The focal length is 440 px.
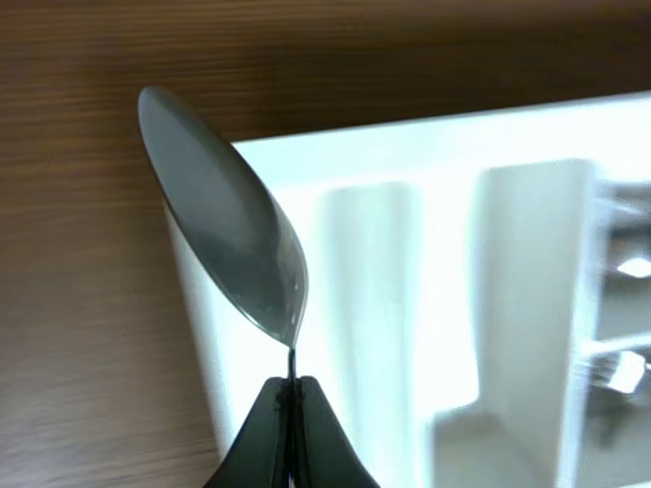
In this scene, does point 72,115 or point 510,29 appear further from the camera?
point 510,29

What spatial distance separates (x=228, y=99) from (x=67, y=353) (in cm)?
15.3

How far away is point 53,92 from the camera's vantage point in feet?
0.60

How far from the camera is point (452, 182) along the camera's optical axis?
0.23m

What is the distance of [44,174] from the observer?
0.19 metres

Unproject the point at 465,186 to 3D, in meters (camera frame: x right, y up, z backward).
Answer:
(0.071, 0.029, -0.231)

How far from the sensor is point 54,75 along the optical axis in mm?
181

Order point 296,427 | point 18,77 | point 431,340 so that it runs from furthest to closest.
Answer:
point 431,340
point 18,77
point 296,427

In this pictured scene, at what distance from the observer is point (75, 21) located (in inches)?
6.96

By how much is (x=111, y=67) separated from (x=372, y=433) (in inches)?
9.57

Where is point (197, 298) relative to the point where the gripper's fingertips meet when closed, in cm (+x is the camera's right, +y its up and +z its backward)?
(-5.9, 0.6, -12.9)

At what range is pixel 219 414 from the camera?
0.25 meters

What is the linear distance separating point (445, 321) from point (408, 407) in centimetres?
5.9

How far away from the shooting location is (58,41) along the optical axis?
0.18m

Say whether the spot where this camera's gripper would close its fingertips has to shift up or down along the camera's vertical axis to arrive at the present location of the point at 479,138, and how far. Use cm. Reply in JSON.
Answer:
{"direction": "up", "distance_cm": 7.6}

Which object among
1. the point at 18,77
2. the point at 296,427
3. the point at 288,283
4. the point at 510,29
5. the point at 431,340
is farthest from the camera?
the point at 431,340

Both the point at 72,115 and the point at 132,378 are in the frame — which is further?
the point at 132,378

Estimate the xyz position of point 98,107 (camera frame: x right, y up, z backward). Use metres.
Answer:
(-0.101, 0.060, -0.188)

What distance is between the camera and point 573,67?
0.749 feet

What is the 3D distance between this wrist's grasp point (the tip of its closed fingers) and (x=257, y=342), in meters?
0.15

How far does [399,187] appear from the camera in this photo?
22.7cm

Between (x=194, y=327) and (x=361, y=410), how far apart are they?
112 millimetres

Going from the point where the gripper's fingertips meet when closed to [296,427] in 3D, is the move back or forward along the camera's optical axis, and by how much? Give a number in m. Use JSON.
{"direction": "back", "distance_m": 0.025}

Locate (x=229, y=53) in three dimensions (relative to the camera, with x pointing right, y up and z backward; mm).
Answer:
(-43, 85, -193)

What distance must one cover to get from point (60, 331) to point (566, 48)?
29.1 centimetres

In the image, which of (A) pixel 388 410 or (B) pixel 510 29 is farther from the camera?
(A) pixel 388 410

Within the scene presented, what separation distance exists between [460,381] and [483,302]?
0.182 ft
